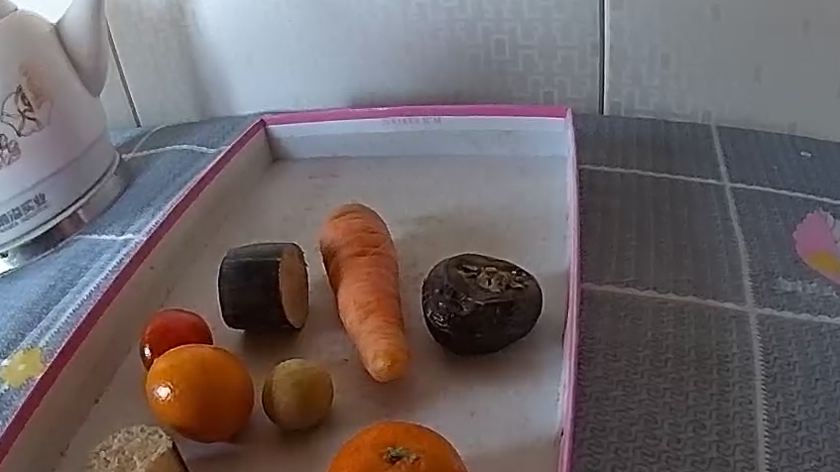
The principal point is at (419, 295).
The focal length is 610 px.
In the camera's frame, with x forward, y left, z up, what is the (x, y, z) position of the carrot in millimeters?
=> 237, 20, 27
